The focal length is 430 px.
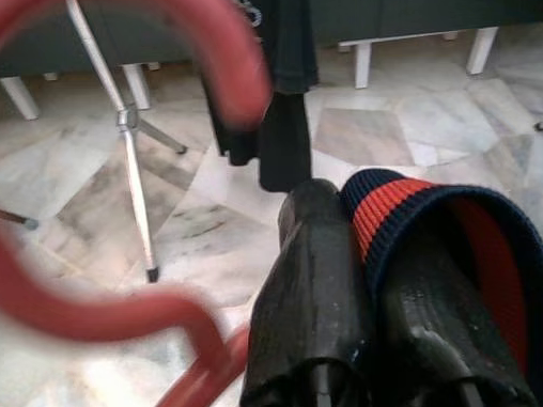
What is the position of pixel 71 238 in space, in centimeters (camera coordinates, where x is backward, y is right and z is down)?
(-105.1, -48.6, 8.6)

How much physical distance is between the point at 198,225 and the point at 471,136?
2.505ft

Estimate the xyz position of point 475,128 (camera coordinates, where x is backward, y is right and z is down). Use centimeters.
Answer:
(-117.1, 55.9, -20.5)

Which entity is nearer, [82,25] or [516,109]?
[82,25]

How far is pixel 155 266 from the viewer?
944mm

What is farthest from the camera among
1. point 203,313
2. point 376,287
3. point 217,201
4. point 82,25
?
point 217,201

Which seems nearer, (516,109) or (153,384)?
(153,384)

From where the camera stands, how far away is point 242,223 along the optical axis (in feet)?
3.368

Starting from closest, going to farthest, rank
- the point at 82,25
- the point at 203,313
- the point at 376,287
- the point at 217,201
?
1. the point at 376,287
2. the point at 203,313
3. the point at 82,25
4. the point at 217,201

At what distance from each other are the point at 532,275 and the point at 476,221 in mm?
12

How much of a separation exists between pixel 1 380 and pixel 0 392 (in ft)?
0.077

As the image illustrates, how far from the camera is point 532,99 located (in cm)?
122.6

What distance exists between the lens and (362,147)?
45.88 inches

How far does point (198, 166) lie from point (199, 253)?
0.283m

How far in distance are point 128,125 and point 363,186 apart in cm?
87.2

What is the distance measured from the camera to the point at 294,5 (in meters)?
0.560

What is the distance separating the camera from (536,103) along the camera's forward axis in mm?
1214

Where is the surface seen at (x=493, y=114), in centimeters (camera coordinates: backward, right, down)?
(-120.0, 62.4, -24.9)

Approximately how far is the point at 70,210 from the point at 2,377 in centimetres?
41.5

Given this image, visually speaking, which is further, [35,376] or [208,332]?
[35,376]

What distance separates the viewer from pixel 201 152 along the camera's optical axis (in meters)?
1.200

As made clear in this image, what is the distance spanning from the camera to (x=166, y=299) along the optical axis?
7.7cm

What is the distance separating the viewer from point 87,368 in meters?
0.849
